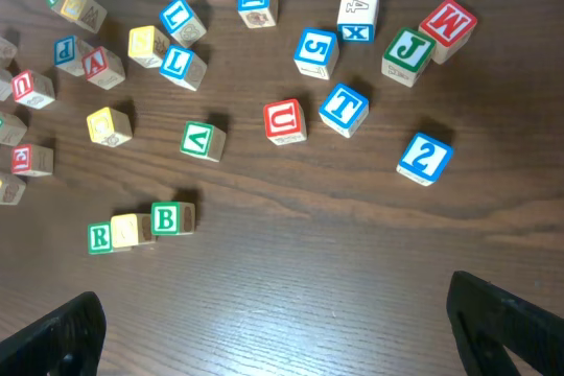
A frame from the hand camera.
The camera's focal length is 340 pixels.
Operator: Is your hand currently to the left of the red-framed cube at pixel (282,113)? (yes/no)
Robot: yes
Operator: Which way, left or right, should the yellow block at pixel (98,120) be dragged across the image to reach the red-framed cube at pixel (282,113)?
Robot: right
